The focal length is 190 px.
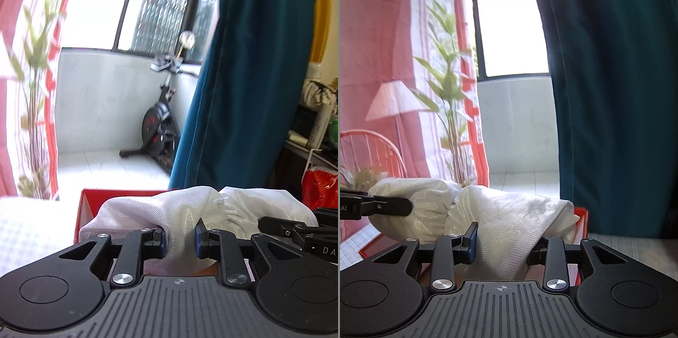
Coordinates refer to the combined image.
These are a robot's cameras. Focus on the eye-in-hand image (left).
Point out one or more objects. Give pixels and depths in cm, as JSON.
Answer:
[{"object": "red box", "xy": [90, 205], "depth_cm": 31.6}, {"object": "red plastic bag", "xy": [324, 189], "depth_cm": 36.2}, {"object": "exercise bike", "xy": [160, 121], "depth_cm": 157.5}, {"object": "checked bed cover", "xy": [17, 234], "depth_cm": 30.8}, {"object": "teal curtain", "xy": [237, 103], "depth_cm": 43.1}]

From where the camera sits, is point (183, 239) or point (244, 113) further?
point (244, 113)

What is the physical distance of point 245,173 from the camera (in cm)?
53.0

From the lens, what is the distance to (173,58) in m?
1.596

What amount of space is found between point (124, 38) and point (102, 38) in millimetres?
231

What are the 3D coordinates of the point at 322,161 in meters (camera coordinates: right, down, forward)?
(0.446, -0.028, 0.439)

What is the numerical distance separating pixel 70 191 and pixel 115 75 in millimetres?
1173

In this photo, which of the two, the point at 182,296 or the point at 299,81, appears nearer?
the point at 182,296

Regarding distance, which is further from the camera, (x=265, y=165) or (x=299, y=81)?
(x=265, y=165)

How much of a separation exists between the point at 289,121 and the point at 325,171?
0.173 m

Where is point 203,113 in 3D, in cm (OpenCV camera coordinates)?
(8.0, -13.0, 43.5)

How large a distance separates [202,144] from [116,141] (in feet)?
5.610

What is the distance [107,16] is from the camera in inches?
55.56

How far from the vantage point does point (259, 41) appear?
0.352m

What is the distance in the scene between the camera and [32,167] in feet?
2.034

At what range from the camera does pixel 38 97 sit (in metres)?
0.580

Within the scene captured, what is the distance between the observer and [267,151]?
0.486 meters

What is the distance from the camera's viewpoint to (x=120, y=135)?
203.4 cm
